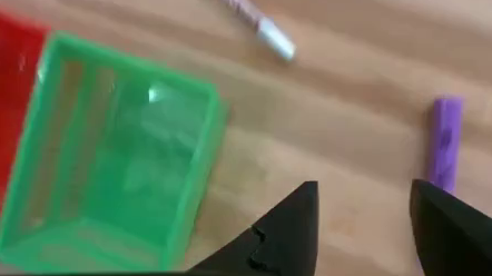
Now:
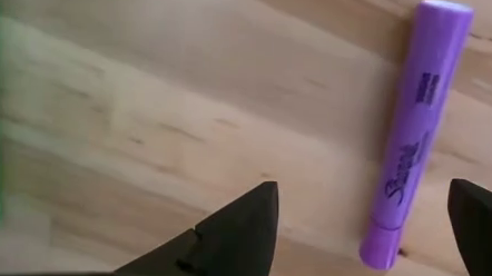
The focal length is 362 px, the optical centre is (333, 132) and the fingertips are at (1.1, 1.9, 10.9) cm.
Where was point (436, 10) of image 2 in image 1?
[444, 99]
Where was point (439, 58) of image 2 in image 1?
[449, 123]
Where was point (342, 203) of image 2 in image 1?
[406, 231]
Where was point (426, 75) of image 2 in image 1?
[443, 134]
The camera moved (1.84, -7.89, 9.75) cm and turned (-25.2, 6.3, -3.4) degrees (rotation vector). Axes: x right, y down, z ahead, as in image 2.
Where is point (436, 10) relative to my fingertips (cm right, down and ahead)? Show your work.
Same point in image 1: (444, 99)
Lens distortion: small
With the camera's turn undone = (444, 99) rotated by (25.2, -6.3, 3.4) degrees = (421, -70)
Shift in y = -70 − 10 = -80 px
Pixels from centre = -70 − 132 = -202 px
Depth = (focal length × move down − pixels from centre × move ahead) ÷ shift = (362 × (-7.89) − (-202) × 9.75) ÷ (-80) = (-2856.18 − (-1969.5)) ÷ (-80) = -886.68 ÷ (-80) = 11.1 cm
Right of the camera = (x − centre x) × depth ÷ focal length = (436 − 333) × 11.1 ÷ 362 = 3.2 cm
Down from the camera = (y − centre y) × depth ÷ focal length = (10 − 132) × 11.1 ÷ 362 = -3.7 cm
From the fingertips = (right, down, depth) − fingertips = (3.2, -3.7, 11.1) − (1.1, 1.9, 10.9) = (2.1, -5.6, 0.2) cm
If I closed now, would that point be between the fingertips? no
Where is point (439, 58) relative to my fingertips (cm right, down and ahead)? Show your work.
Same point in image 1: (449, 123)
Lens distortion: small
With the camera's turn undone = (449, 123) rotated by (25.2, -6.3, 3.4) degrees = (422, -40)
Shift in y = -40 − 58 = -98 px
Pixels from centre = -40 − 132 = -172 px
Depth = (focal length × move down − pixels from centre × move ahead) ÷ shift = (362 × (-7.89) − (-172) × 9.75) ÷ (-98) = (-2856.18 − (-1677)) ÷ (-98) = -1179.18 ÷ (-98) = 12.0 cm
Right of the camera = (x − centre x) × depth ÷ focal length = (439 − 333) × 12.0 ÷ 362 = 3.5 cm
Down from the camera = (y − centre y) × depth ÷ focal length = (58 − 132) × 12.0 ÷ 362 = -2.5 cm
From the fingertips = (right, down, depth) − fingertips = (3.5, -2.5, 12.0) − (1.1, 1.9, 10.9) = (2.4, -4.4, 1.1) cm
If I closed now, would that point be between the fingertips? no
